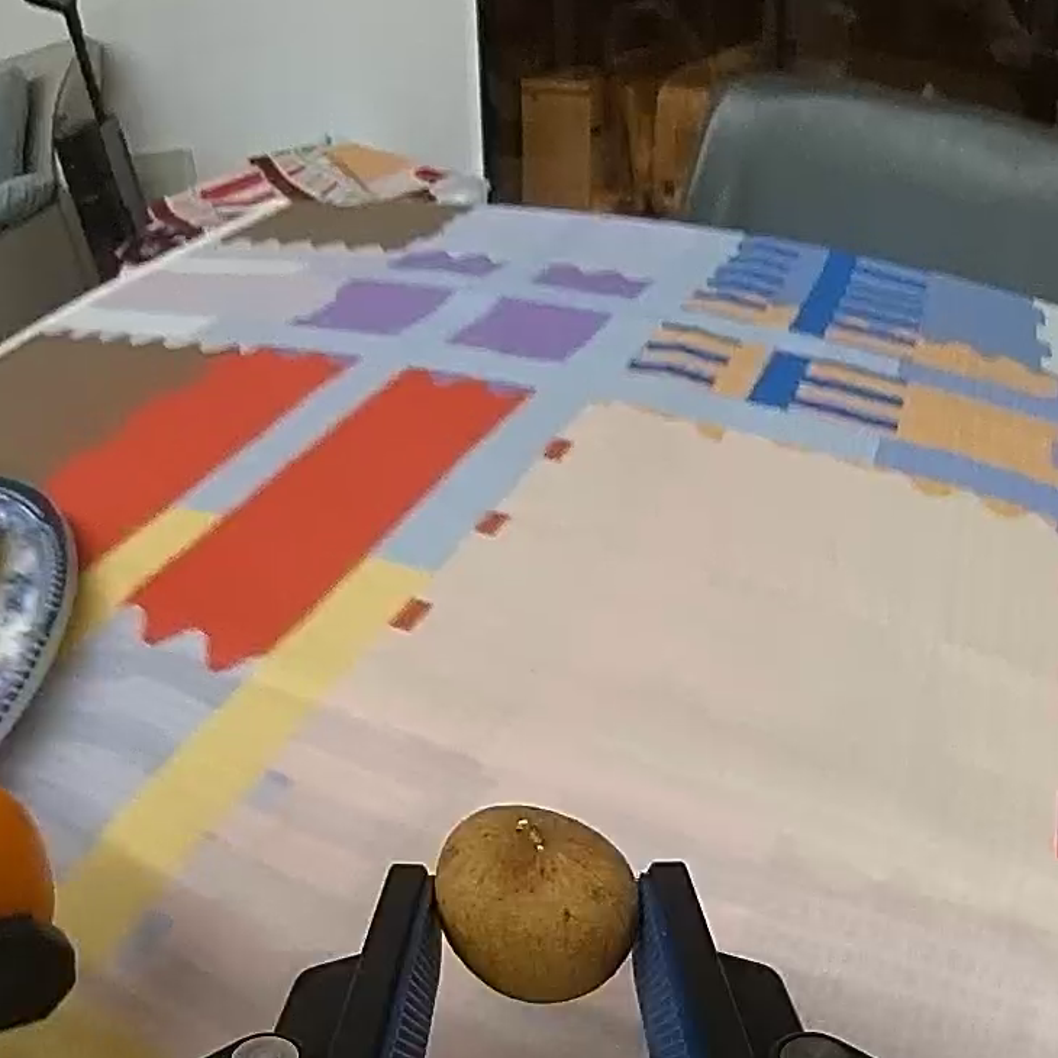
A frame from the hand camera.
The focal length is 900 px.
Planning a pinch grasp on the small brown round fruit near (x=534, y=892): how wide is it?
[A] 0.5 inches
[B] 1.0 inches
B
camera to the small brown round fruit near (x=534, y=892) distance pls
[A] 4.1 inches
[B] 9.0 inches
A
